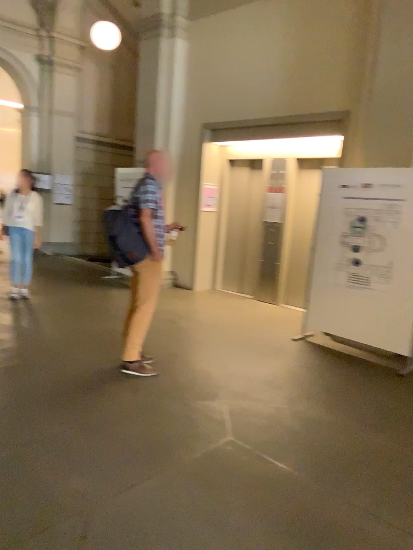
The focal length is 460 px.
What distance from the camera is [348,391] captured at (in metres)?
3.80

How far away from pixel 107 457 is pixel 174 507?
55 centimetres

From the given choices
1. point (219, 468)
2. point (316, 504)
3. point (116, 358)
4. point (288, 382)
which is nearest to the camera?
point (316, 504)

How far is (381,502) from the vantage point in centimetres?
237

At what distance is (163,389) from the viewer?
3.57m

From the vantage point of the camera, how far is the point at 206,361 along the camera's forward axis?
4.27 meters

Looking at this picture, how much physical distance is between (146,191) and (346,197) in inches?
90.5

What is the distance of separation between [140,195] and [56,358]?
64.2 inches

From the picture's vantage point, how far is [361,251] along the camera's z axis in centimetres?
470

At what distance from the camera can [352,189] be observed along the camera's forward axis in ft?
15.6

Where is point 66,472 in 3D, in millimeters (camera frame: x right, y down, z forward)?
(-747, 1059, 2418)

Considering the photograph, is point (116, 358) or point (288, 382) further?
point (116, 358)

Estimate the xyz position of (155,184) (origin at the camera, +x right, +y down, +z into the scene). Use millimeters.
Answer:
(-430, -727, 3732)

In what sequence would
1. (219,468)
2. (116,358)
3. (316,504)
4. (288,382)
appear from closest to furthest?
(316,504) < (219,468) < (288,382) < (116,358)

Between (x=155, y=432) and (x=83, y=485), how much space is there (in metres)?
0.66

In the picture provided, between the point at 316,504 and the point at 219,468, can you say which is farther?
the point at 219,468

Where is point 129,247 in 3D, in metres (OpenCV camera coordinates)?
(-0.62, -0.21, 3.59)

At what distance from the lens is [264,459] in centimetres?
269

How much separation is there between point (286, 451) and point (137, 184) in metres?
2.27

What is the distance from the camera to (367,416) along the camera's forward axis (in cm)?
336

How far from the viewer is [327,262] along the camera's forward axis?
4.95 m

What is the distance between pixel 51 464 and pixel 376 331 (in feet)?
11.1
